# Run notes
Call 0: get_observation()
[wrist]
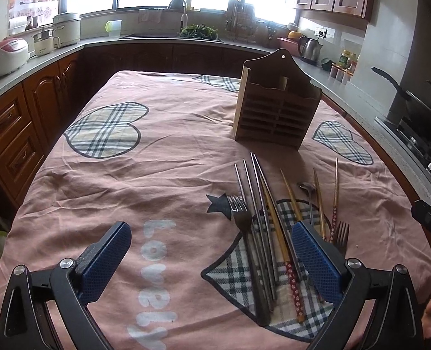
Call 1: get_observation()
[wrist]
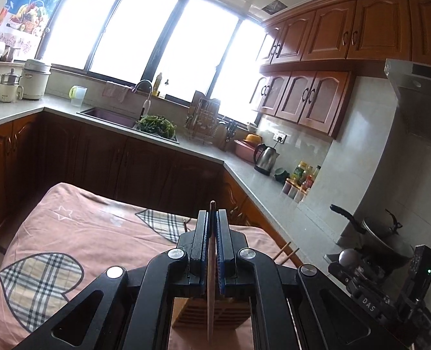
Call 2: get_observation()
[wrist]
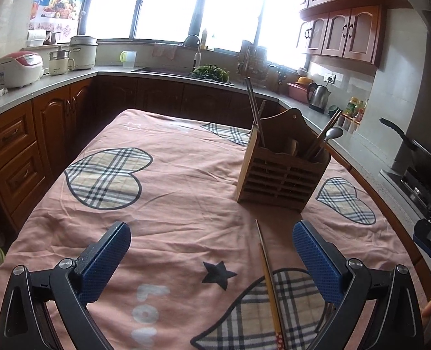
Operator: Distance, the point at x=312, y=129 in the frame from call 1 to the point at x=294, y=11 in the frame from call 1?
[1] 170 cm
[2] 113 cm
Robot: [2]
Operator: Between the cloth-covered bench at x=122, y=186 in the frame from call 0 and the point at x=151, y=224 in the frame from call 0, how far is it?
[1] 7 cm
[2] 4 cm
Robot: [1]
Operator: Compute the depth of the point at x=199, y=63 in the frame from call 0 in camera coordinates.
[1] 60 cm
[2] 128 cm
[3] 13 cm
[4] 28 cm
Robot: [2]
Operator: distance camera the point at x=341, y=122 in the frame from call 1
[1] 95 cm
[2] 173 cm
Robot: [1]
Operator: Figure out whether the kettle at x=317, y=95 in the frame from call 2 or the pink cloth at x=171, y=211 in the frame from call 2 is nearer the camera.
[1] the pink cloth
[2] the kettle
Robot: [1]
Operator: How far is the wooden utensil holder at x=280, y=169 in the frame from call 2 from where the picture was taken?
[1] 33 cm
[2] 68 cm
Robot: [1]
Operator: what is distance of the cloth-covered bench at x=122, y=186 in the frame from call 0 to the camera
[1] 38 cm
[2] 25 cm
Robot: [2]
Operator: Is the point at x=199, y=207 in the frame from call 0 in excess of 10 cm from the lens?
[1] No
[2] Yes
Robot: [2]
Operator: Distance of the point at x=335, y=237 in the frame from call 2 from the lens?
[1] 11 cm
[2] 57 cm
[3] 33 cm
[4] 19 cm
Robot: [3]
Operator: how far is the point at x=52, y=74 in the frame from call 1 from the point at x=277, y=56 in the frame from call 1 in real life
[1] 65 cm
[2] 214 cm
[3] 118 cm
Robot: [2]
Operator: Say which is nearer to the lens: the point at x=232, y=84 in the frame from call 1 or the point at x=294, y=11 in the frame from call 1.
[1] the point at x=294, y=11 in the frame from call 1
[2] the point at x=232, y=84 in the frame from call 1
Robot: [1]
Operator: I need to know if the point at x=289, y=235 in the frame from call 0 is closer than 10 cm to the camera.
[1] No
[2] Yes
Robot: [1]
